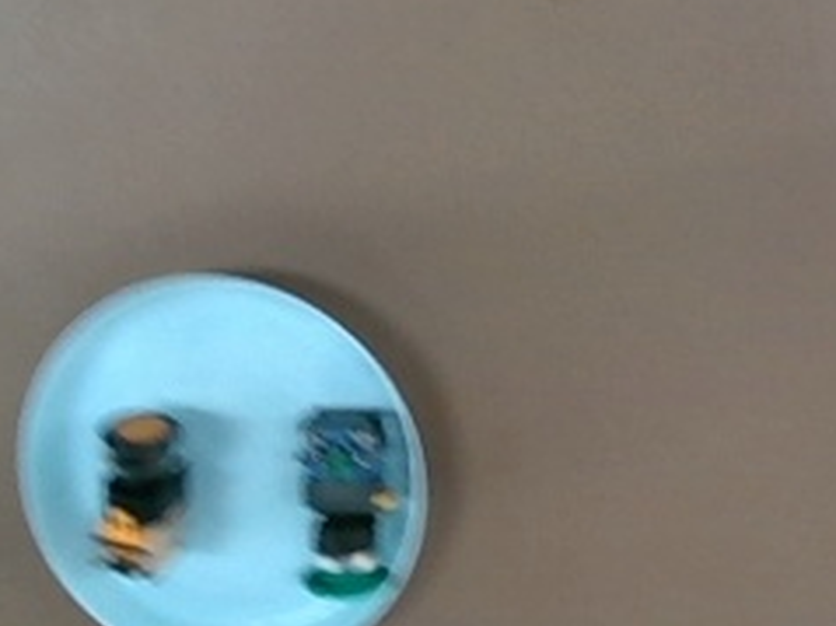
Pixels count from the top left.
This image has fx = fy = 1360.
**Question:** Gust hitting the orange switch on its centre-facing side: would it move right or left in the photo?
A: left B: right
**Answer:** A

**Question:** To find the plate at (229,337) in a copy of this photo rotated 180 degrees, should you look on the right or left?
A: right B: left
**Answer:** A

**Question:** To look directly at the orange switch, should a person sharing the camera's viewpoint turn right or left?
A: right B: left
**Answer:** B

